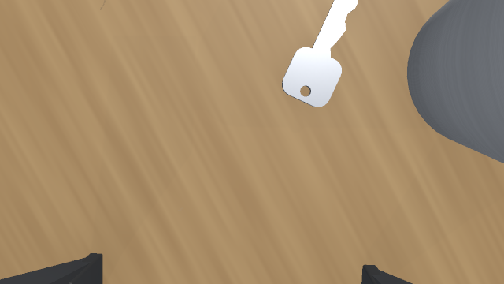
Projected onto the approach axis, the distance from the fingertips to the point at (x=484, y=247) comes to 0.6 centimeters.
Measured at the fingertips, my distance to the point at (x=371, y=16) is 11.0 centimeters.
The key at (x=319, y=60) lies roughly 8.7 centimeters from the fingertips.
The arm's lateral step to align the jaws with the point at (x=484, y=247) is 9.6 centimeters to the right.
Distance from the fingertips to the point at (x=398, y=43): 10.7 centimeters.
